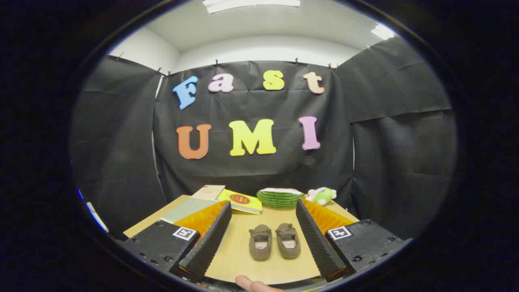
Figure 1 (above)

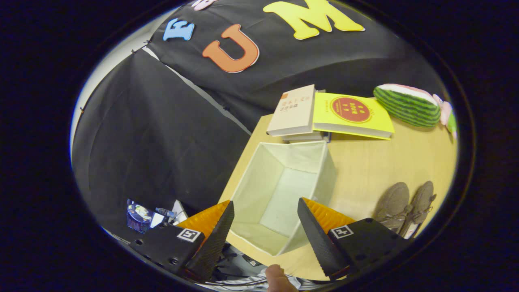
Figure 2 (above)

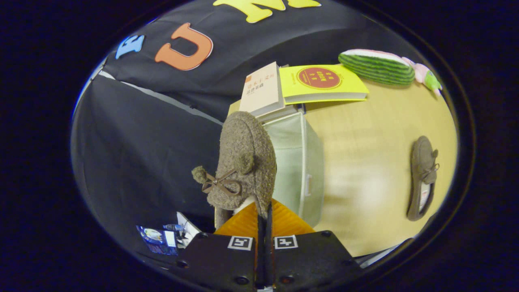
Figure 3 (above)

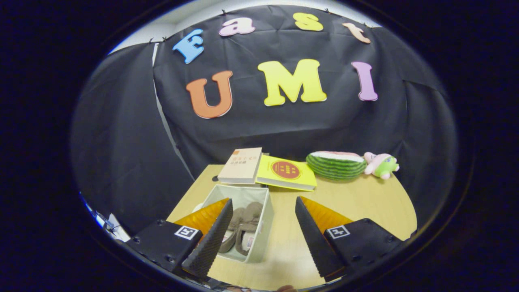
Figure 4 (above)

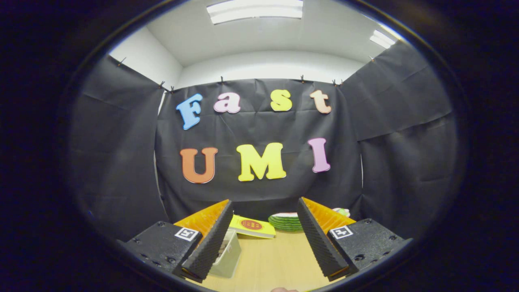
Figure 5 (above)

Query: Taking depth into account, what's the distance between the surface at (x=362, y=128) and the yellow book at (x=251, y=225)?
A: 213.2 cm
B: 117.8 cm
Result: B
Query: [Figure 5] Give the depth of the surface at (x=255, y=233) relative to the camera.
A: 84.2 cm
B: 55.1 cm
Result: B
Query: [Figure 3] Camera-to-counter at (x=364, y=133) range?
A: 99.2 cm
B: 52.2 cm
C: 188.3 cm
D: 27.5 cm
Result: D
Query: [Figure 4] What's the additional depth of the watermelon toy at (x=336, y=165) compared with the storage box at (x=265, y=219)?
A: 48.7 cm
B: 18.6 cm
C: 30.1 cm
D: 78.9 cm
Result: B
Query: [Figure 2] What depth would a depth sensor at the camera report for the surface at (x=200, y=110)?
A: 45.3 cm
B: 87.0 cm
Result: B
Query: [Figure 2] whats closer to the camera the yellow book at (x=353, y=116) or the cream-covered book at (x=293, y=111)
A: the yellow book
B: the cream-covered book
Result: A
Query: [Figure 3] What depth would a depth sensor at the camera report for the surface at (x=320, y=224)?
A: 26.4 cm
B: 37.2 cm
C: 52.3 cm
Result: A
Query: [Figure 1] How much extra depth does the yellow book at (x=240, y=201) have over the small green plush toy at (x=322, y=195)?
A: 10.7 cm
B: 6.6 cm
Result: A
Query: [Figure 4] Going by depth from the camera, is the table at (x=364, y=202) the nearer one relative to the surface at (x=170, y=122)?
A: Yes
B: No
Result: A
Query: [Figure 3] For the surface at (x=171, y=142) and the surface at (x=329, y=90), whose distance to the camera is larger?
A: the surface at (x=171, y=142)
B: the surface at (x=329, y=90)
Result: A
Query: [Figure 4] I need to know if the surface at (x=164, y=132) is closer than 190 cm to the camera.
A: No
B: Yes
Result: B
